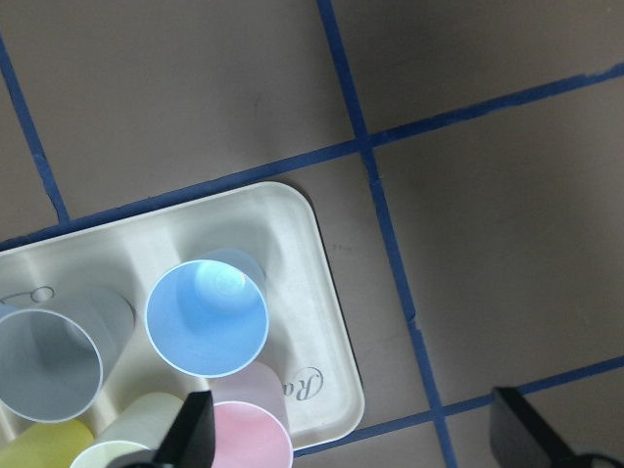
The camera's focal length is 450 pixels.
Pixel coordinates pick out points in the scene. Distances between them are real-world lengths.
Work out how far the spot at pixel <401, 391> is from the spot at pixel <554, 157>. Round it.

about 9 inches

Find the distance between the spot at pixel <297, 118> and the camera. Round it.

about 14 inches

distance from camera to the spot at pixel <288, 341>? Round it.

about 15 inches

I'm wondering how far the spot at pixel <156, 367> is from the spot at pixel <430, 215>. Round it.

about 10 inches

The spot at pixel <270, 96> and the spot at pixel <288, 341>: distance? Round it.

about 8 inches

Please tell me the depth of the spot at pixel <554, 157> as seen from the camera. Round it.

about 14 inches

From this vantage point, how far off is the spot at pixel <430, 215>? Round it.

about 14 inches

